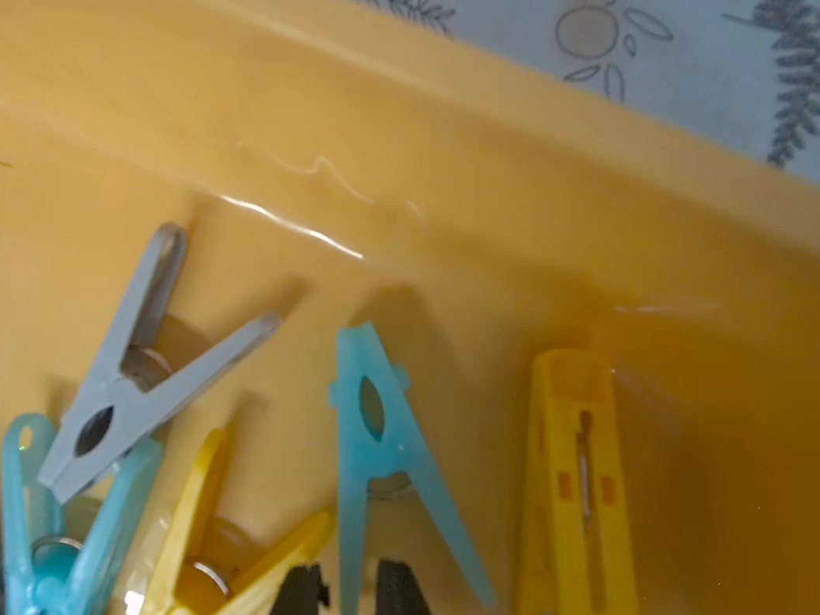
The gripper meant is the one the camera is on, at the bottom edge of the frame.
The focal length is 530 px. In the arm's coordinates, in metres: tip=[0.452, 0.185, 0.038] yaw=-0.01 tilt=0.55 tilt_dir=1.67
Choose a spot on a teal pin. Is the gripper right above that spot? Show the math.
Teal pin: at (374, 468)
Going straight down, the gripper lands at: (349, 594)
Offset right in the image ≈ 0.005 m
Offset up in the image ≈ 0.019 m
Image right, in the arm's axes = (cos(yaw), sin(yaw)) = (cos(-0.01), sin(-0.01)) = (1.000, -0.010)
Image up, in the arm's axes = (-sin(yaw), cos(yaw)) = (0.010, 1.000)
Move = offset right × image right + offset up × image up = 0.005 × (1.000, -0.010) + 0.019 × (0.010, 1.000) = (0.005, 0.019) m
Target = tip + move = (0.452, 0.185) + (0.005, 0.019) = (0.457, 0.204) m
Distance to move = √(0.005² + 0.019²) = 0.01965 m
Lined up (within 0.02 m)? 0.01965 < 0.02, so yes
